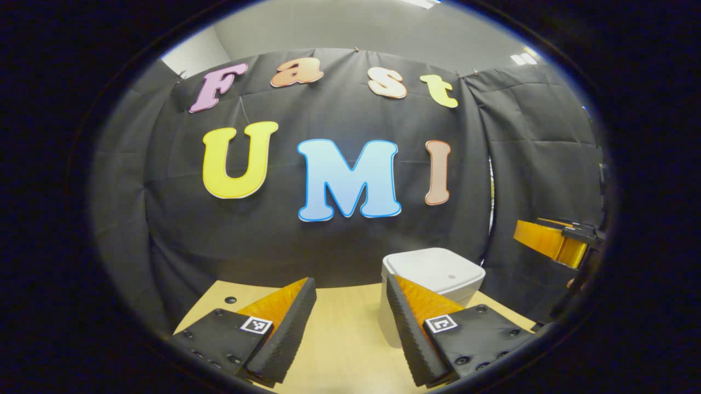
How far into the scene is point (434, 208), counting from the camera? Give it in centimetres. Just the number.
71.9

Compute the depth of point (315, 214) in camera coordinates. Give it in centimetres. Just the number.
63.9

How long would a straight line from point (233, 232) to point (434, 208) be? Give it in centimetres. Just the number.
86.0

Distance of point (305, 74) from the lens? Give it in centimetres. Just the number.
58.6

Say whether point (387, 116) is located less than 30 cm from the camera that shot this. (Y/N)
N

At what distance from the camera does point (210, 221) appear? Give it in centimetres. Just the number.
54.6

